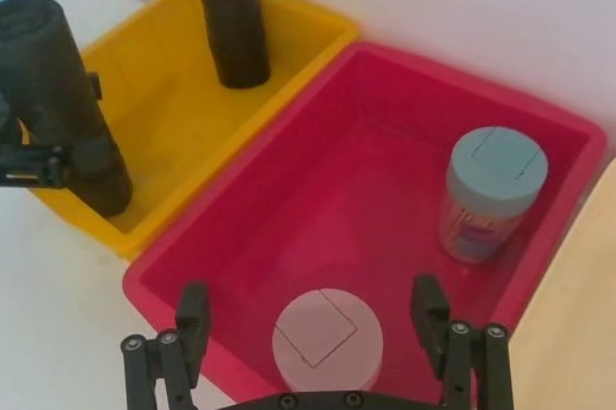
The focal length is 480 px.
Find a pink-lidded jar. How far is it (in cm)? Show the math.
Location: (323, 337)
Opposite edges: (272, 341), (382, 338)
Size in the image = √((382 − 272)² + (341 − 338)²) = 110 px
Real size ≈ 4.9 cm
Distance from the camera = focal length × real size ÷ size in the image = 480 × 4.9 ÷ 110 = 21.4 cm
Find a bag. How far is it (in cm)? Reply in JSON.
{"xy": [51, 104], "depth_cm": 25.8}
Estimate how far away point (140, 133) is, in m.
0.408
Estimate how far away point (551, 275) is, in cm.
29.5
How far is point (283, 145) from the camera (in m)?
0.317
